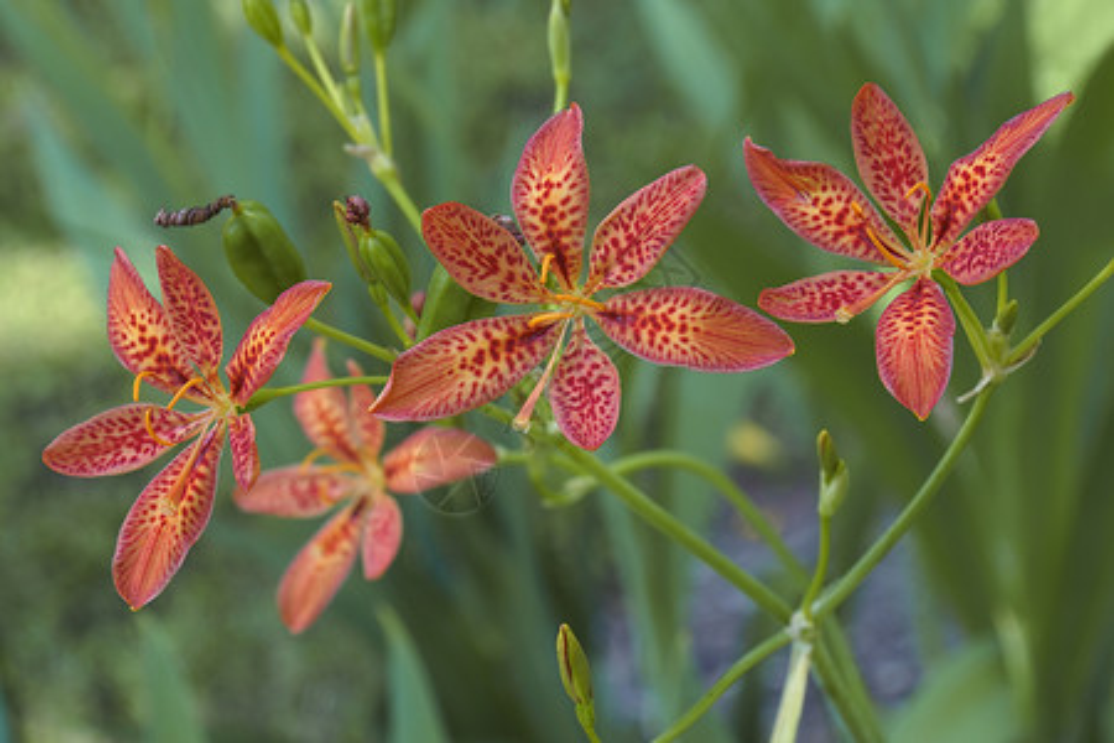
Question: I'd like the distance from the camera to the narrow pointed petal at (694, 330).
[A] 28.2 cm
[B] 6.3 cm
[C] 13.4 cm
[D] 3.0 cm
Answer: [A] 28.2 cm

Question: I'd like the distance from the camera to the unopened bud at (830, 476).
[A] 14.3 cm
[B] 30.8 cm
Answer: [B] 30.8 cm

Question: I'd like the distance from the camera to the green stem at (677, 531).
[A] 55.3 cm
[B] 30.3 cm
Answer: [B] 30.3 cm

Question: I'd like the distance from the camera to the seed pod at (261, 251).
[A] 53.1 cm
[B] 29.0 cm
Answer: [B] 29.0 cm

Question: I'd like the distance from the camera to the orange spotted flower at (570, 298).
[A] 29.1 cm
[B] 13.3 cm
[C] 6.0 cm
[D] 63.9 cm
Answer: [A] 29.1 cm

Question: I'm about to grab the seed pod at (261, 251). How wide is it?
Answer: 0.8 cm

